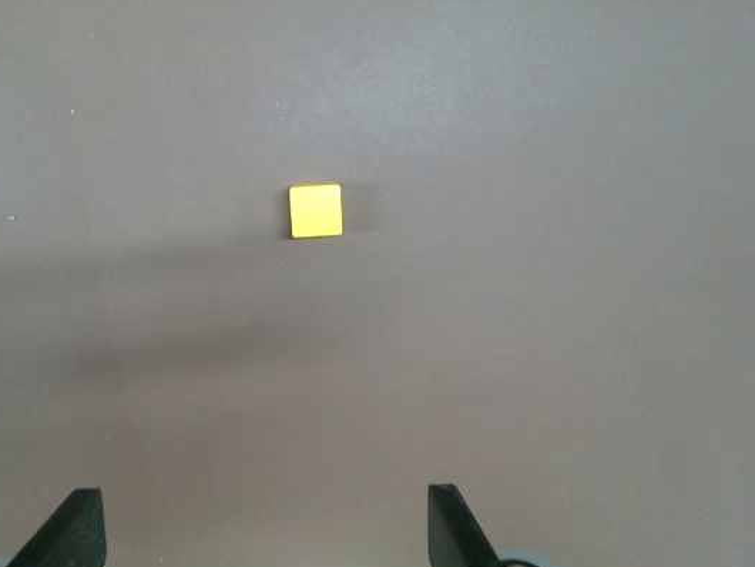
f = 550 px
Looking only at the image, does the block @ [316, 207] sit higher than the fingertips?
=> yes
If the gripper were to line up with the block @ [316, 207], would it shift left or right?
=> right
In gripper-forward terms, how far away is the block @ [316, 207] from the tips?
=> 41.5cm
